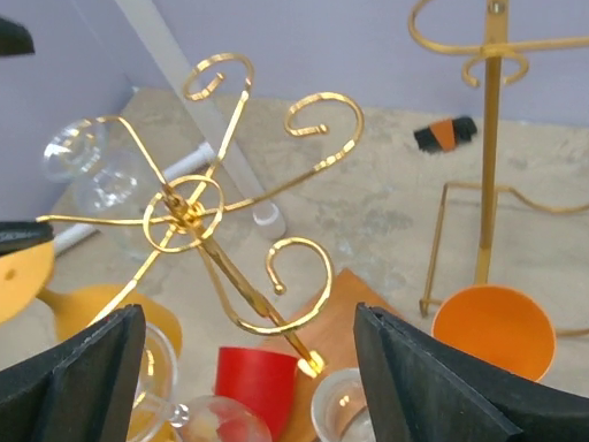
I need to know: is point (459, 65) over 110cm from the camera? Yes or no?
no

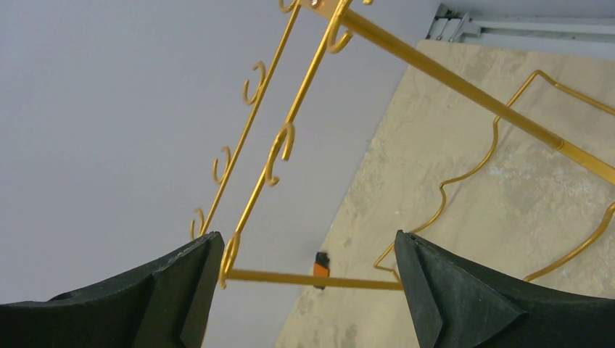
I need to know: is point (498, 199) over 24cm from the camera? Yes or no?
yes

